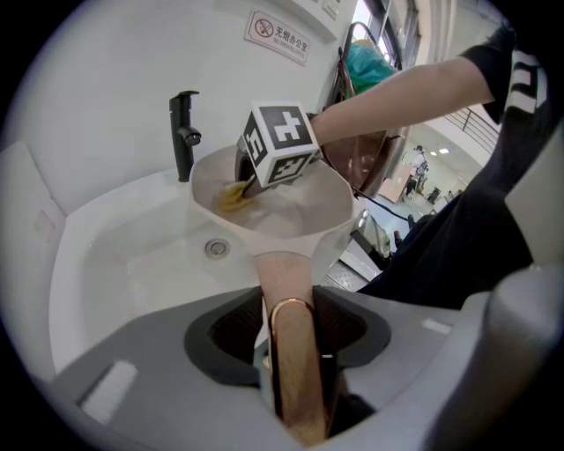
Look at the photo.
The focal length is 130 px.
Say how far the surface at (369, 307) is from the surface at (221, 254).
0.321 m
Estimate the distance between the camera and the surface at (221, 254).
0.308 m
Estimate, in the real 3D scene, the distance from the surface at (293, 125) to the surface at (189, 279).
0.335 m
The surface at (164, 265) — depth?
0.239 m
